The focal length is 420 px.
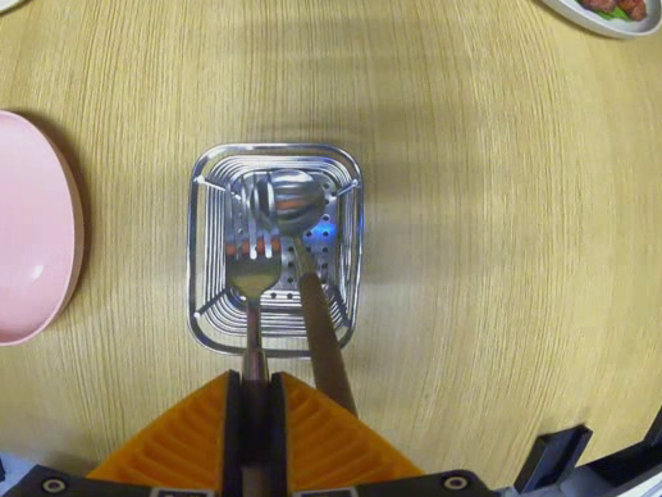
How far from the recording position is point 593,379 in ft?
0.927

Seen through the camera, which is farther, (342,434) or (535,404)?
(535,404)

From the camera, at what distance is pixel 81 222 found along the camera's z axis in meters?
0.255

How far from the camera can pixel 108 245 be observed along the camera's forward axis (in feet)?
0.890

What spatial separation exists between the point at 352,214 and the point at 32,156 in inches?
9.65

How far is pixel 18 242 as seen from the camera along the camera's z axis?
26.4cm

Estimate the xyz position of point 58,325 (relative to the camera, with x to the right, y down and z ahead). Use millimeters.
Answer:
(-211, 77, 277)

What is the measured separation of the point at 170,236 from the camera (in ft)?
0.892

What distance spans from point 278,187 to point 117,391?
0.222 meters

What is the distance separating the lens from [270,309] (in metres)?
0.263

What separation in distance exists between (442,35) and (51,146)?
29.8 centimetres

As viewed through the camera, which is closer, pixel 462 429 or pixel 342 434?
pixel 342 434

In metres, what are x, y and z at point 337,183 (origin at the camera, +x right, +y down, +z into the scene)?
(0.005, -0.045, 0.255)

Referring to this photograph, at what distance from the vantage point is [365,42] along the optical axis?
26.1 cm

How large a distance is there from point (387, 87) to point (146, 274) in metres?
0.224

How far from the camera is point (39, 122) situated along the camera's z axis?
0.858 ft

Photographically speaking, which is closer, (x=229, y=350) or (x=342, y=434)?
(x=342, y=434)

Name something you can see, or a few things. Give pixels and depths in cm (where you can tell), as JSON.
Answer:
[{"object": "counter", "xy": [515, 182], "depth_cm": 26.8}, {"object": "spoon", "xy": [298, 204], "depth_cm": 25.4}, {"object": "wire holder", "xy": [209, 245]}, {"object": "fork", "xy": [254, 269]}]
